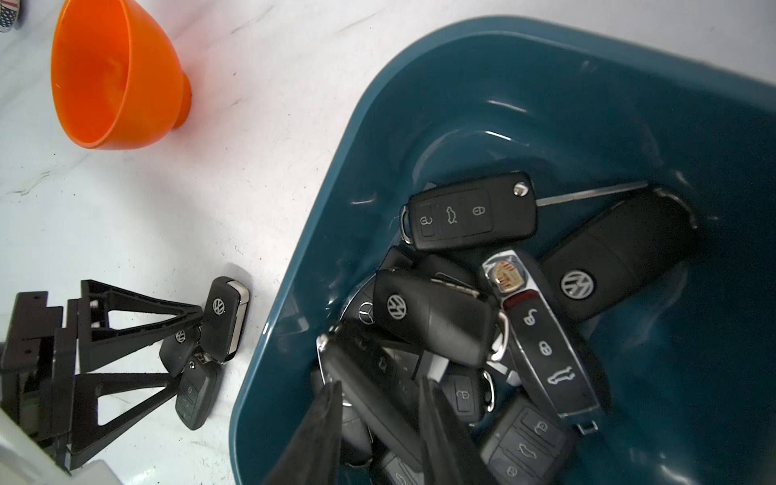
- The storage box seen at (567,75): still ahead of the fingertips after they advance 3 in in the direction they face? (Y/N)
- N
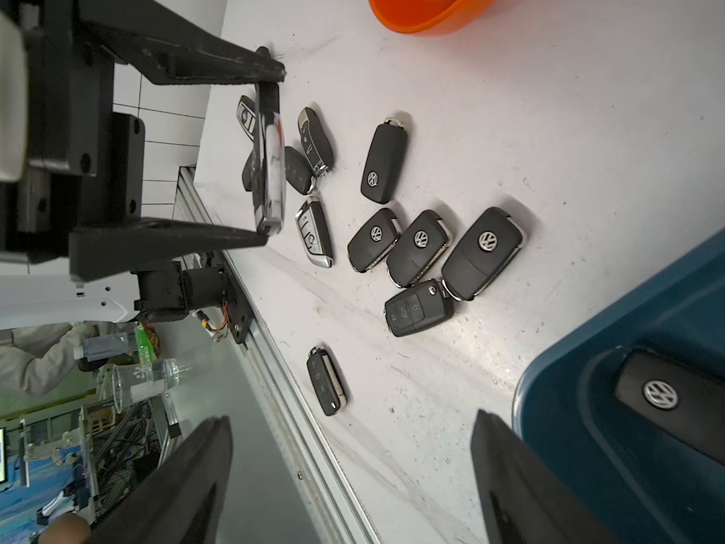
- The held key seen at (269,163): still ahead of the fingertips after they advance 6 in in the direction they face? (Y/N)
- N
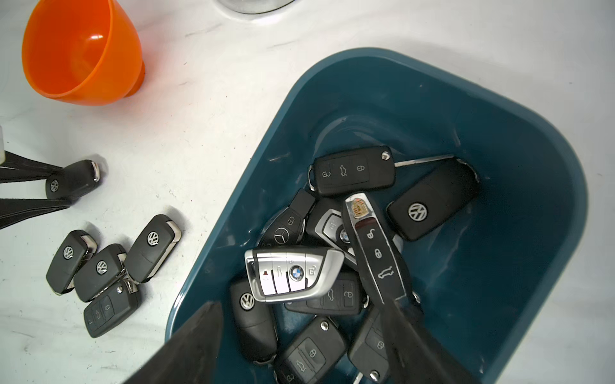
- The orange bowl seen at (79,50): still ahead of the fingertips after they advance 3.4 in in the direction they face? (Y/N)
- Y
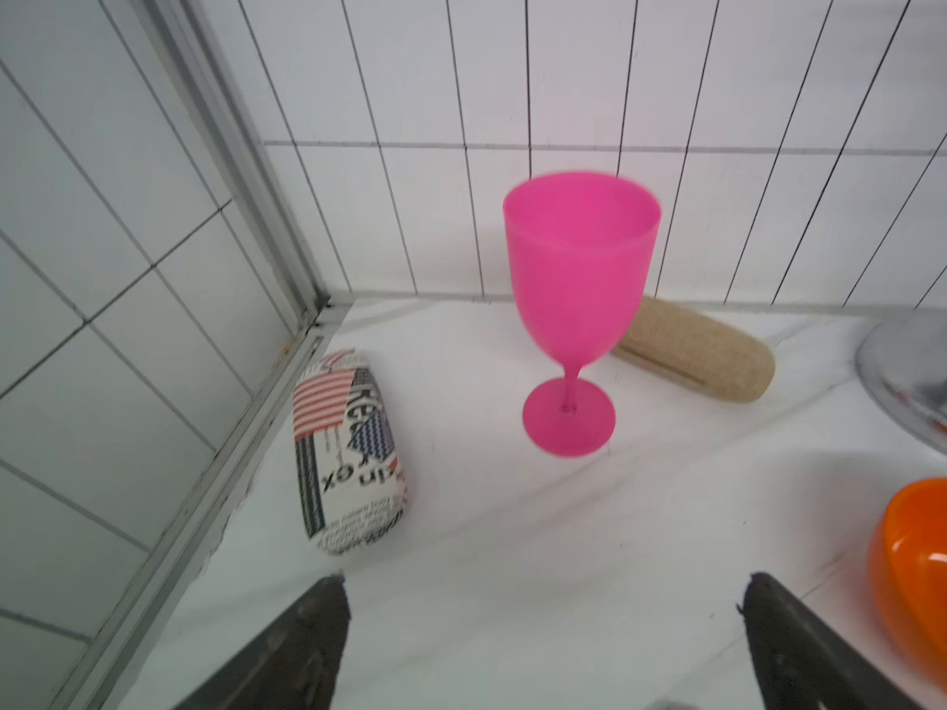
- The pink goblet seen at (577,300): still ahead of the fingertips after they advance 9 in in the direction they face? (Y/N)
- N
